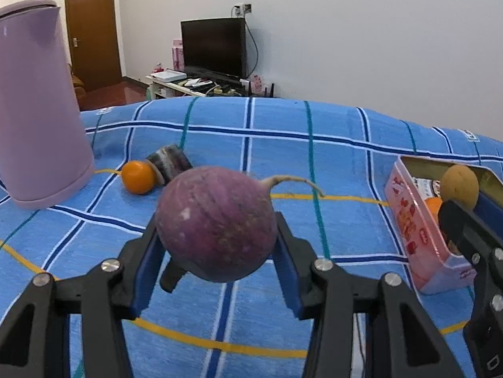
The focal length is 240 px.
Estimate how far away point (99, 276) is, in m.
0.067
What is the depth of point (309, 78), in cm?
138.7
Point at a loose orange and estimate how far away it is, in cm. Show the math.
Location: (139, 177)
Edge pixels: (133, 160), (144, 194)
Span in pixels = √((144 - 133)² + (194 - 160)²) = 36 px
Physical span ≈ 3.8 cm
Depth = focal length × physical span / span in pixels = 240 × 3.8 / 36 = 25.3 cm
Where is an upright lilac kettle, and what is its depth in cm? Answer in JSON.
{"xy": [29, 107], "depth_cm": 19.3}
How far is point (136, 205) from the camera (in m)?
0.237
